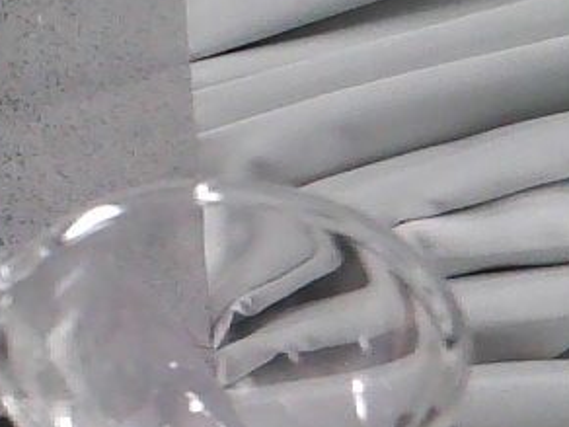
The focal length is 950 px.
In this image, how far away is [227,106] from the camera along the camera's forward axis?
659 millimetres

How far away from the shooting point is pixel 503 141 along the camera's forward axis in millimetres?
583

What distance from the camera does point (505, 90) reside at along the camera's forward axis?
591 mm

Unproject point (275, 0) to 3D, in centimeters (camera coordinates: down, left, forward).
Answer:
(-14.7, 0.6, 66.5)

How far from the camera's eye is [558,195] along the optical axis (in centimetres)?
56.0

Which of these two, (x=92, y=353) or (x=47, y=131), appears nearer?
(x=92, y=353)

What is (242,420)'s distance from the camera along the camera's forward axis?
0.121 metres

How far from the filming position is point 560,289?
0.551 meters

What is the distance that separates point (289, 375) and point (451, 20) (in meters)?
0.541

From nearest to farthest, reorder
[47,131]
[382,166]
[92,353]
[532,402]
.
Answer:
[92,353]
[47,131]
[532,402]
[382,166]

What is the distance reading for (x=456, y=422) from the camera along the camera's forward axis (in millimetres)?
569

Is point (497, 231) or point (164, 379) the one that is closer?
point (164, 379)

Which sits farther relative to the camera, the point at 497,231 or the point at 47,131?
the point at 497,231

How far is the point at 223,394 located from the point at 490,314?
1.503ft

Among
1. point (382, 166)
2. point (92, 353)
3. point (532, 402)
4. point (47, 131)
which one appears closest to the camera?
point (92, 353)

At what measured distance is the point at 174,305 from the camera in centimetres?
12.0

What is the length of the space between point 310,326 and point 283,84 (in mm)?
531

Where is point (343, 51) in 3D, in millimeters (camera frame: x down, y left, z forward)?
(-107, -39, 640)

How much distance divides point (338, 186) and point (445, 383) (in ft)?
1.526

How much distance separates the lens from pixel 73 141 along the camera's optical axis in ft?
1.626

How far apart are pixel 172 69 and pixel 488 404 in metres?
0.295

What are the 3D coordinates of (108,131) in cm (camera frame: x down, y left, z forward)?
(-4.6, 10.0, 53.4)

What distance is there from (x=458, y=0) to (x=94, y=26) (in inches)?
9.89
